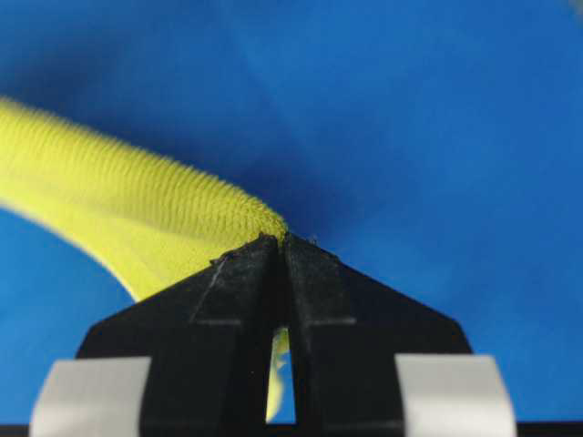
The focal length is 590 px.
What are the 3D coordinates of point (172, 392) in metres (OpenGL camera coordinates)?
(-0.015, -0.022, -0.077)

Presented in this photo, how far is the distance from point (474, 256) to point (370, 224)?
5.5 centimetres

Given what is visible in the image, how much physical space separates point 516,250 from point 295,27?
173mm

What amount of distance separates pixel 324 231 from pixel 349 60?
0.100m

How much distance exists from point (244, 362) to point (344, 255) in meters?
0.225

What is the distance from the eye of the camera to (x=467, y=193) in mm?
311

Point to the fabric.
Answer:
(117, 200)

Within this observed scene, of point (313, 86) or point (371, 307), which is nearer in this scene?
point (371, 307)

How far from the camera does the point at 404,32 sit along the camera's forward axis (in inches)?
13.20

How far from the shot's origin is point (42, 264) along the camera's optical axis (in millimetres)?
307

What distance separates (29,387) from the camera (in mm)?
296

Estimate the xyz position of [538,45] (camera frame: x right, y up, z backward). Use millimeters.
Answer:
(139, 101, -328)

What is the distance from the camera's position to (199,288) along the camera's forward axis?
0.104m

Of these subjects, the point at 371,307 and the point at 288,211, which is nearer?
the point at 371,307

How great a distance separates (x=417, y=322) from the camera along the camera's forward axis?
0.089 metres

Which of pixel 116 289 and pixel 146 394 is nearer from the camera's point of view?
pixel 146 394

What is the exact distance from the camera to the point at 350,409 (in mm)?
78

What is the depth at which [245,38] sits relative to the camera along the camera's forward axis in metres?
0.339
